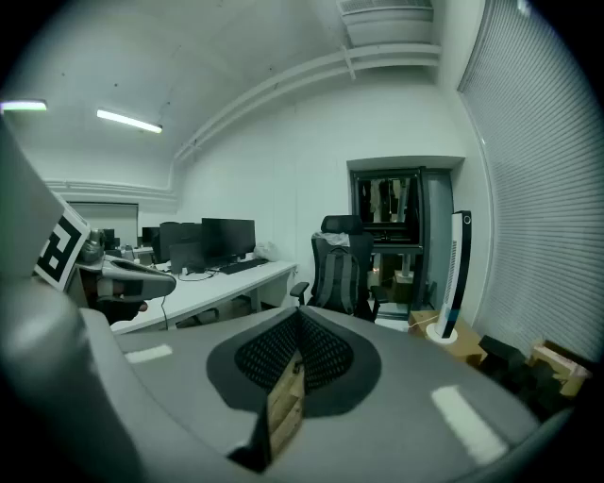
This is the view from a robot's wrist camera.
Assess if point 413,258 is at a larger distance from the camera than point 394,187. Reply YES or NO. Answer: YES
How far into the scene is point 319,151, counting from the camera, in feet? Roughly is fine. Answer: 5 feet
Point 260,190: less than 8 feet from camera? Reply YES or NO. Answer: YES
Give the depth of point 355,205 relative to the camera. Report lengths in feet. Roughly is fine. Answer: 5 feet
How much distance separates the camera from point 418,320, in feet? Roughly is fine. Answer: 3 feet
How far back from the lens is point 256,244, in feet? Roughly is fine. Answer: 6 feet
